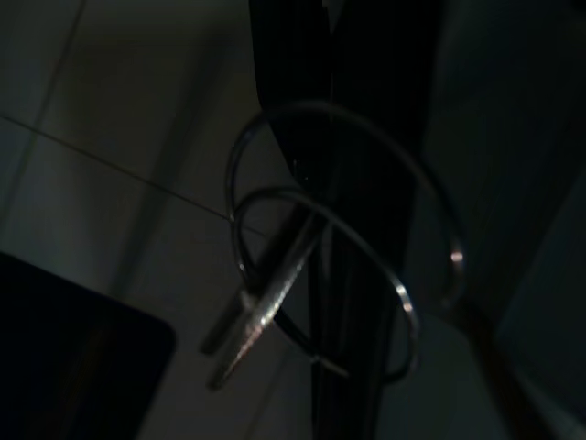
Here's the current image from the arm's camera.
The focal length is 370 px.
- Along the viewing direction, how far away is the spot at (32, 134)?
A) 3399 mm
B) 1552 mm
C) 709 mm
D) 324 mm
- C
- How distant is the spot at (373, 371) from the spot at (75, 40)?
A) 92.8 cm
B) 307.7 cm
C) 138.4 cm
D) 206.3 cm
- A
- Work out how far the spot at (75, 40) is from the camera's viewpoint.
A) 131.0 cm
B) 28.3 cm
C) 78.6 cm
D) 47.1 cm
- C
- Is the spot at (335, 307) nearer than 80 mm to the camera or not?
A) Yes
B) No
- B
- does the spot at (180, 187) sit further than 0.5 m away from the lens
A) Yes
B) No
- A
